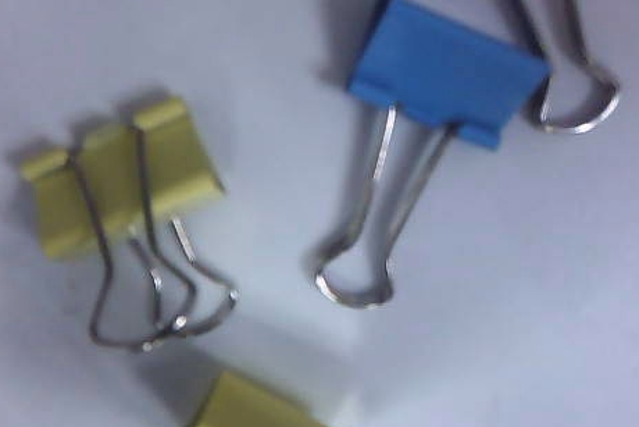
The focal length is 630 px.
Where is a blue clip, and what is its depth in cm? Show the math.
Location: (447, 75)
Opposite edges: (367, 42), (517, 108)
Apparent size = √((517 - 367)² + (108 - 42)²) = 164 px
Actual size ≈ 2.5 cm
Depth = focal length · actual size / apparent size = 630 · 2.5 / 164 = 9.6 cm
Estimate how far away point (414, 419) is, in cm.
11.4
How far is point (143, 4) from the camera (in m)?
0.090
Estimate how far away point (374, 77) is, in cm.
9.1
